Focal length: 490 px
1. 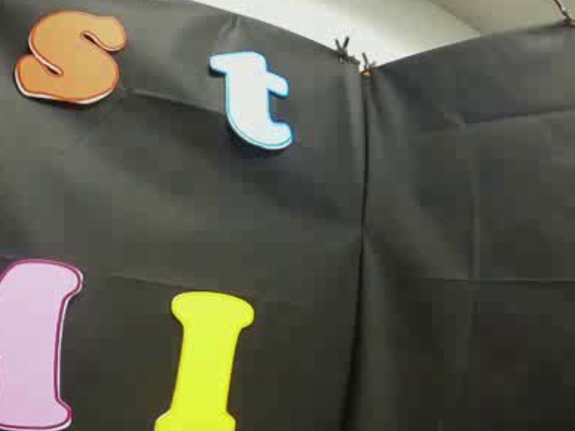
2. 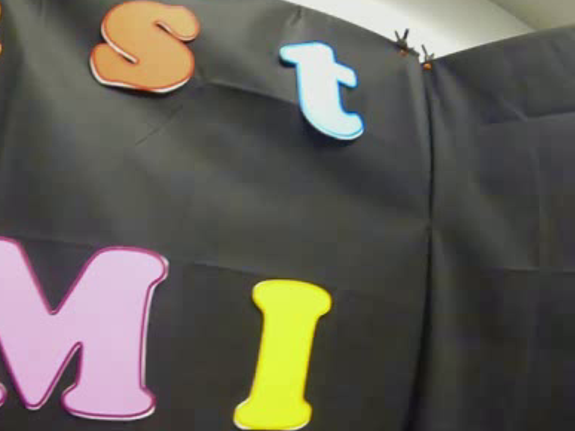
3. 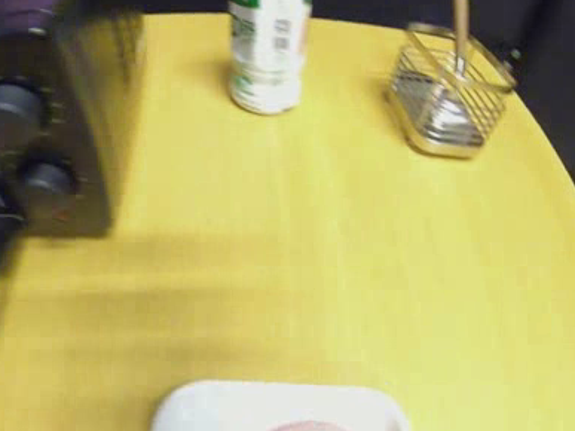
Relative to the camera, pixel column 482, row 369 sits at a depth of 30.4 centimetres.
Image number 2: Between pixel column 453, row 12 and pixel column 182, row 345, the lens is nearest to pixel column 182, row 345.
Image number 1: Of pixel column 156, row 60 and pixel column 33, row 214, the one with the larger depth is pixel column 156, row 60.
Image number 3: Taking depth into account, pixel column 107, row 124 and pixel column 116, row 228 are 9.8 centimetres apart.
